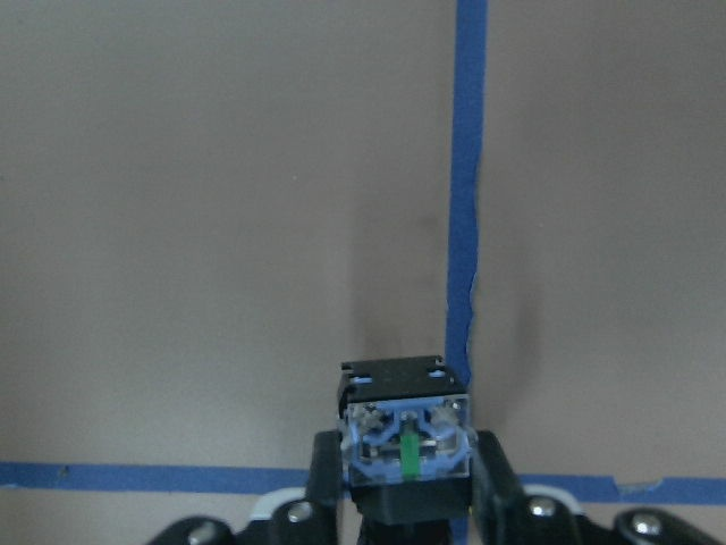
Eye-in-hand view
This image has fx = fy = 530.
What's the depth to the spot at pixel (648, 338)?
17.4 centimeters
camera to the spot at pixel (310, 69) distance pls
17.0 centimeters
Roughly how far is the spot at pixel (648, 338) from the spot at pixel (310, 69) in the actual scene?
14.1 centimeters
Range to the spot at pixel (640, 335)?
17.4 centimeters
